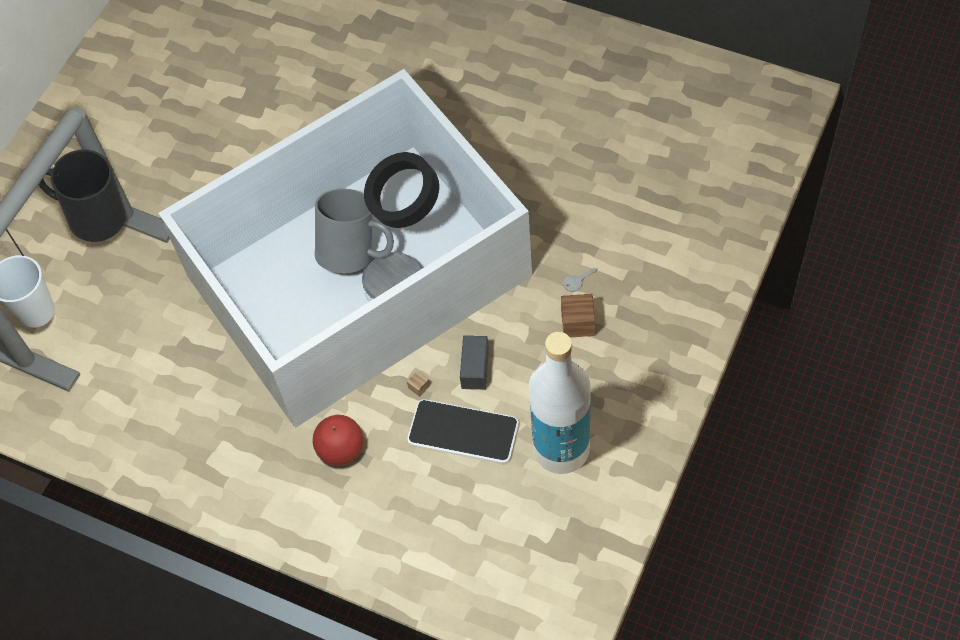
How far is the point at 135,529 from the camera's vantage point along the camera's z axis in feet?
8.883

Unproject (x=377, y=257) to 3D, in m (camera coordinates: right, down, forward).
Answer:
(-0.144, -0.088, 2.075)

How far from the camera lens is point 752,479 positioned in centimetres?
268.2

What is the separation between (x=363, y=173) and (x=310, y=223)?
111mm

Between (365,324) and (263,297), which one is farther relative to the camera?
(263,297)

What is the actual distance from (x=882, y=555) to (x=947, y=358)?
0.421m

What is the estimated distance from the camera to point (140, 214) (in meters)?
2.182

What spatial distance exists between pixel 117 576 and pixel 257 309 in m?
0.577

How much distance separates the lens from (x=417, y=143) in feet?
7.190

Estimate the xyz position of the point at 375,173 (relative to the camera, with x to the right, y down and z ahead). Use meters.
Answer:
(-0.144, -0.202, 2.036)

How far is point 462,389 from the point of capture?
202.5cm

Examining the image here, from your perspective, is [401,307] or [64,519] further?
[401,307]

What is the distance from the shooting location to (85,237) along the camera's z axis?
6.674 ft

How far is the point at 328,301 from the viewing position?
210.1cm

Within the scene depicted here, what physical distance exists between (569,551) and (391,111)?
0.682 metres

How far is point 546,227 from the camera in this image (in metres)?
2.142

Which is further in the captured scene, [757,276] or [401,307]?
[757,276]
